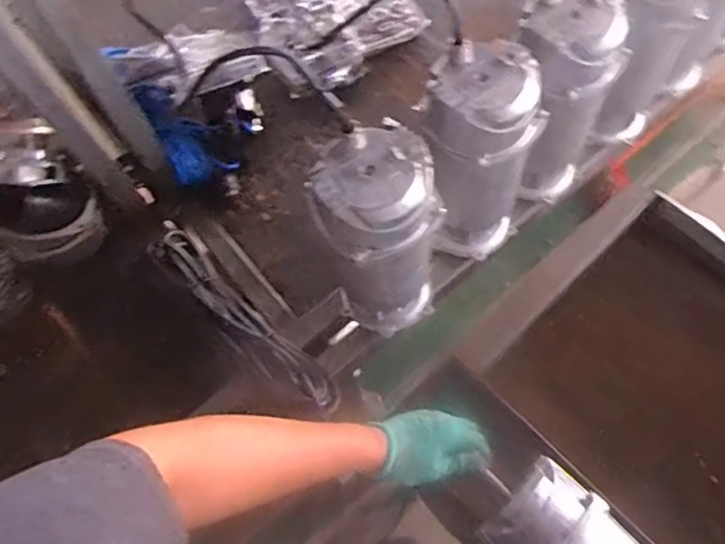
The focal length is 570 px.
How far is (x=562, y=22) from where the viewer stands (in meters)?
0.648

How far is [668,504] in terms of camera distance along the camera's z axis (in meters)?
0.934

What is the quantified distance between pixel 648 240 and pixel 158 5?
1.017 metres

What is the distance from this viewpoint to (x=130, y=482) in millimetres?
411

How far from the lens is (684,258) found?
950 millimetres

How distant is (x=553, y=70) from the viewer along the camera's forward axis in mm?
645

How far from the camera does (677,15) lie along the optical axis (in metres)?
0.697

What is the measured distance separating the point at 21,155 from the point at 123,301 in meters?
0.224

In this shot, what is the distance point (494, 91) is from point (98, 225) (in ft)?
2.073

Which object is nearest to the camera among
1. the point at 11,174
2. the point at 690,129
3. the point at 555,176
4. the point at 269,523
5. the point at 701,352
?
the point at 269,523

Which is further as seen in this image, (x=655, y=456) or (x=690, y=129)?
(x=690, y=129)

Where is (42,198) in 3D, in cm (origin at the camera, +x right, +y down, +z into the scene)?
(-41.9, -9.7, 78.1)

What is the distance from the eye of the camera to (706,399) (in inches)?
36.93

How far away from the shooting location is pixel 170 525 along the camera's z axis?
0.416 metres

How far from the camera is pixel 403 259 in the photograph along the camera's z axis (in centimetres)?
67.4

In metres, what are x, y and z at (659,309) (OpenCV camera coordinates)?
(0.523, 0.066, 0.973)

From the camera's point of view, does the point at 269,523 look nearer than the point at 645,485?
Yes

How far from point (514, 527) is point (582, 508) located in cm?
7.4

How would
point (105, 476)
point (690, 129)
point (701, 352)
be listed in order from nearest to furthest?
point (105, 476) < point (701, 352) < point (690, 129)

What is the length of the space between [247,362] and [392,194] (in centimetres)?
35.7

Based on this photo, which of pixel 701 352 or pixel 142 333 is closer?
pixel 142 333

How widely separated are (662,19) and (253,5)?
0.776m

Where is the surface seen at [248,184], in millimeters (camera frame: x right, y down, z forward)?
(-182, -140, 935)
